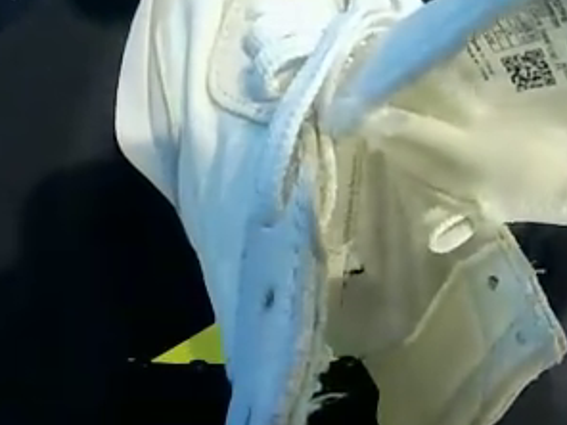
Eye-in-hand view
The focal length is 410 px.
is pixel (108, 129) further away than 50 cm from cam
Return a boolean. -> False
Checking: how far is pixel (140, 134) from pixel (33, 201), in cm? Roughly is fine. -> 6 cm
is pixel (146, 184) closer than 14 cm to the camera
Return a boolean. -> False
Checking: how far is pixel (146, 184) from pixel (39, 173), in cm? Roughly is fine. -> 6 cm
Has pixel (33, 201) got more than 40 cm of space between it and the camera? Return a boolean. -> False
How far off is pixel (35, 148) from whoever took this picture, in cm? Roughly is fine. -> 17 cm
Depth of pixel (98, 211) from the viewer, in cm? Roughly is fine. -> 18 cm
